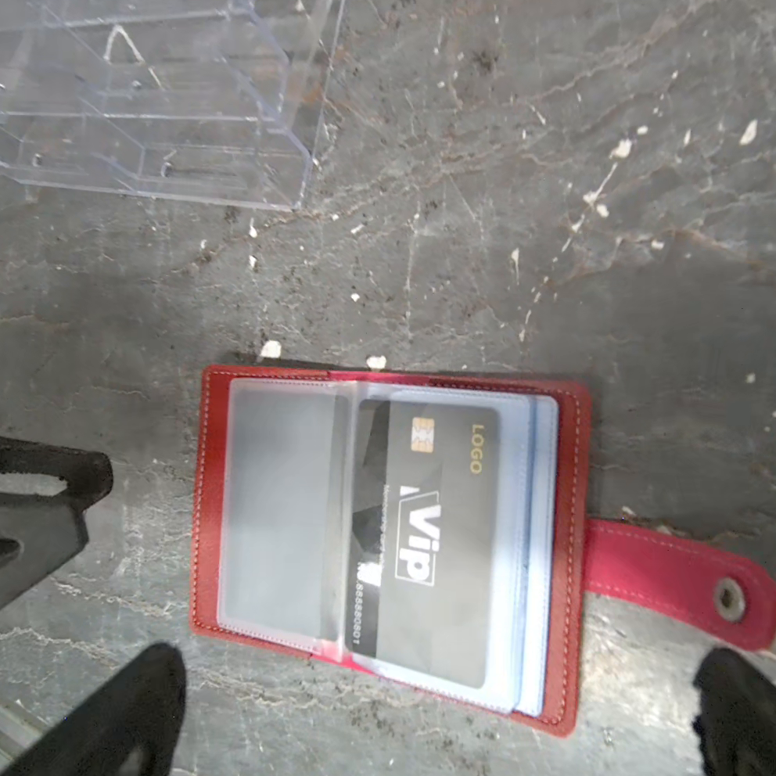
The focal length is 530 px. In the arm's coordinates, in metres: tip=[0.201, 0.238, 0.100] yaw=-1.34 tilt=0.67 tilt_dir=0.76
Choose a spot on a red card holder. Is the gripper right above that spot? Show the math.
Red card holder: at (566, 593)
Spot straight below the gripper: (534, 561)
Error right in the image ≈ 0.009 m
Error up in the image ≈ -0.009 m
Image right, in the arm's axes = (cos(yaw), sin(yaw)) = (cos(-1.34), sin(-1.34)) = (0.229, -0.973)
Image up, in the arm's axes = (-sin(yaw), cos(yaw)) = (0.973, 0.229)
Move = error right * image right + error up * image up = 0.009 * (0.229, -0.973) + (-0.009) * (0.973, 0.229) = (-0.007, -0.011) m
New position = tip + move = (0.201, 0.238) + (-0.007, -0.011) = (0.194, 0.227) m
Distance to move = sqrt((-0.007)^2 + (-0.011)^2) = 0.013 m
Lined up (within 0.02 m)? 0.013 < 0.02, so yes
